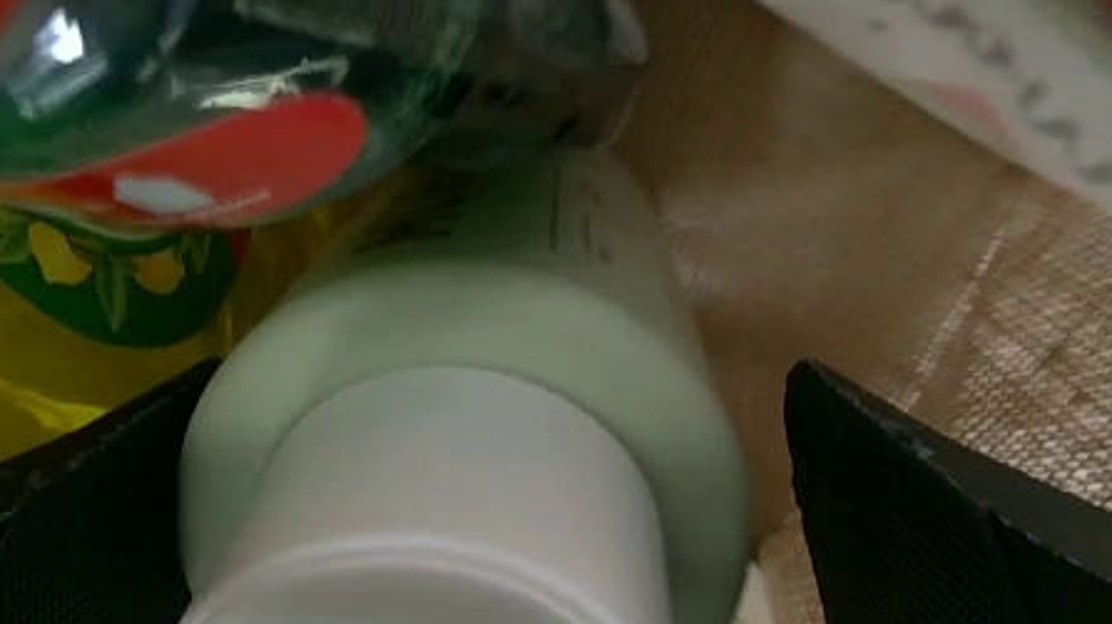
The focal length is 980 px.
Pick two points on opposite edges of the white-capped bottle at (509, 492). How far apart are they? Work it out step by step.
Real size ≈ 6.6 cm
Opposite edges: (180, 492), (747, 492)
Size in pixels = 747 - 180 = 567 px
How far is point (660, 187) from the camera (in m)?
0.22
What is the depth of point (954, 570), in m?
0.09
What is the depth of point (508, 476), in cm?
8.8
